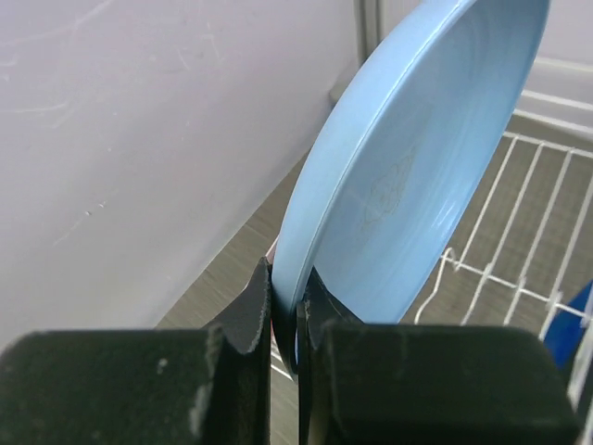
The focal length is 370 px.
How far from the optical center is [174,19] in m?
0.311

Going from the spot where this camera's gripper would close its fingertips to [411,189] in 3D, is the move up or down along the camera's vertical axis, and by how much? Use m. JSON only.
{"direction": "up", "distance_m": 0.039}

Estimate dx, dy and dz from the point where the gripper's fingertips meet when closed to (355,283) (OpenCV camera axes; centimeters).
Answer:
(3.6, 1.5, 5.6)

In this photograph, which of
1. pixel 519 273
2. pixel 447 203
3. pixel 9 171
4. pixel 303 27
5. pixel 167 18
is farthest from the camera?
pixel 303 27

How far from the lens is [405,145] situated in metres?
0.185

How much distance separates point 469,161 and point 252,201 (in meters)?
0.333

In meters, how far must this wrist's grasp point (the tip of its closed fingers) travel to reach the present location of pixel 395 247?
0.106

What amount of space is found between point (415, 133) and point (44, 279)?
0.348m

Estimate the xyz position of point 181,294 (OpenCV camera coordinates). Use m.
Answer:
(-0.154, 0.093, 0.482)

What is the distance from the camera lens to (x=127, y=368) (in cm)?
3.2

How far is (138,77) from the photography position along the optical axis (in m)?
0.312

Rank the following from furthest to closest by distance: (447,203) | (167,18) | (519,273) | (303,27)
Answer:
(303,27)
(519,273)
(167,18)
(447,203)

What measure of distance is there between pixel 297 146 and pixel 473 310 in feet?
1.062

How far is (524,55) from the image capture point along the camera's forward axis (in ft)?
0.593

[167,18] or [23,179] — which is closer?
[23,179]

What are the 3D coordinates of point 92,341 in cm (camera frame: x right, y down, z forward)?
(-1.9, 1.1, 3.3)

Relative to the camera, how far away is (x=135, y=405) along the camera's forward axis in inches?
1.18

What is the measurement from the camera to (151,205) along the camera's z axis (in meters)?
0.392

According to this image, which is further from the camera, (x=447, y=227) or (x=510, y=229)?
(x=510, y=229)

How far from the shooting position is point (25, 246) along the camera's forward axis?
0.309 m

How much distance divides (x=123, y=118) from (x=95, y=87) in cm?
3.5

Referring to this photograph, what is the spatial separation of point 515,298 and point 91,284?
17.65 inches

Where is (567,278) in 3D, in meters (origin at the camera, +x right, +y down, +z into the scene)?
(0.288, 0.058, 0.383)

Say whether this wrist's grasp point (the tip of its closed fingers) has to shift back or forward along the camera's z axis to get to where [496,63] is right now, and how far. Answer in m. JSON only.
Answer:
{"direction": "forward", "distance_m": 0.033}

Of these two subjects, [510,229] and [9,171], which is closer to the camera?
[9,171]

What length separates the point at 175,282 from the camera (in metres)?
0.479

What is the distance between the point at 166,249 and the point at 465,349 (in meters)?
0.444
